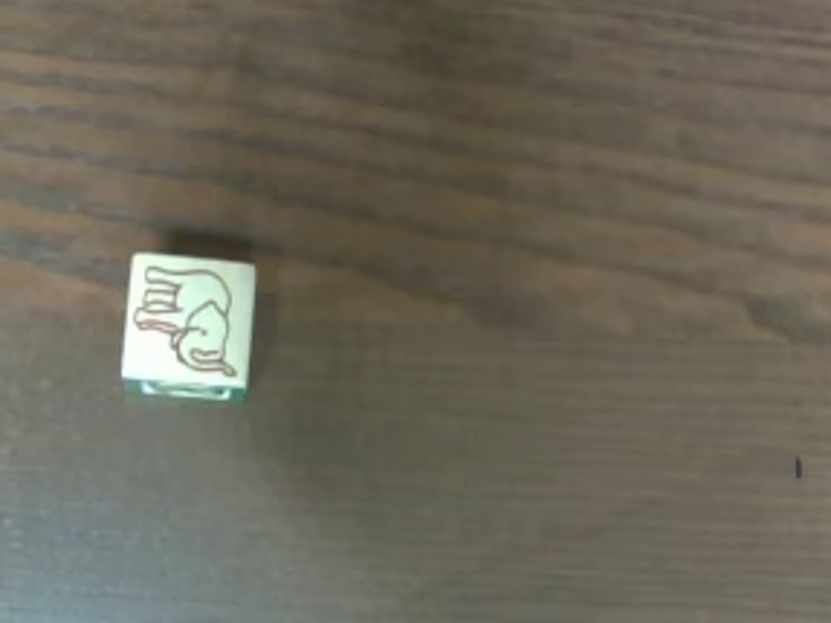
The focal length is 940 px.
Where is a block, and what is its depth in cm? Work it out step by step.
Position in the image: (192, 294)
Edges: (182, 394), (195, 259)
Apparent size = sqrt((195 - 182)**2 + (394 - 259)**2) = 136 px
True size ~ 3.3 cm
Depth = focal length * true size / apparent size = 940 * 3.3 / 136 = 22.8 cm
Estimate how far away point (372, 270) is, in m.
0.259
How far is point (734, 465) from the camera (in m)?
0.263
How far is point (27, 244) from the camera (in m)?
0.253
